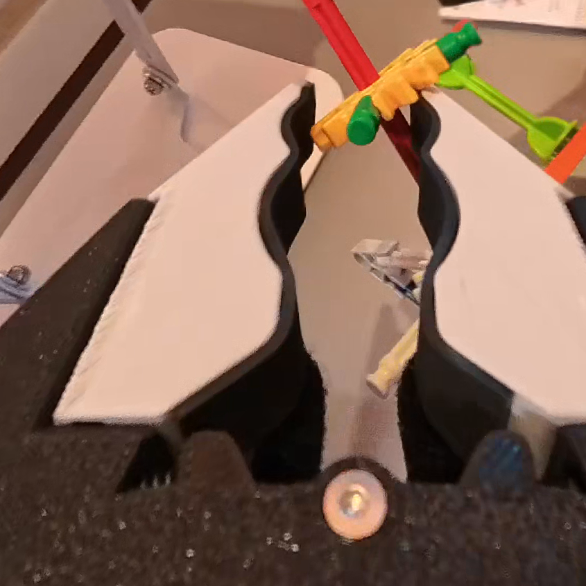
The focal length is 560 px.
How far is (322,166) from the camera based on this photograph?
295 mm

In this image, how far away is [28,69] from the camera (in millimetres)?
406

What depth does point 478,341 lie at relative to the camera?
0.072 meters

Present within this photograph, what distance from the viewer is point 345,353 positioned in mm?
270

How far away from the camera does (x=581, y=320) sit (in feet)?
0.237

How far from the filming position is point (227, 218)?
9.2 cm
